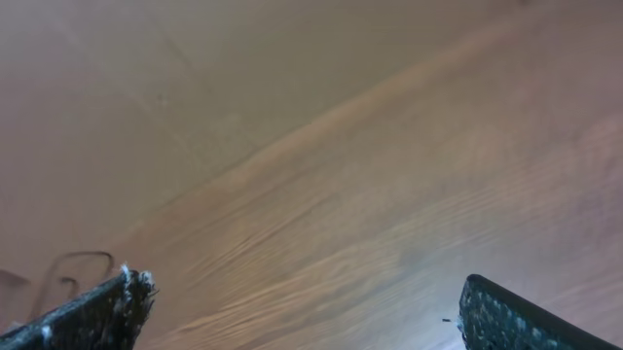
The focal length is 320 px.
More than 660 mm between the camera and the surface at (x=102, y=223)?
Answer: Yes.
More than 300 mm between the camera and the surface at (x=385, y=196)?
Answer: Yes.
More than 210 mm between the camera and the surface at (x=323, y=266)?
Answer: Yes.
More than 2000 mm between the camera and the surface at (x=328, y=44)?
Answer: No.
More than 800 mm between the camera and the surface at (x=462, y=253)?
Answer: No.
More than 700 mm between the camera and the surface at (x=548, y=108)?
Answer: No.
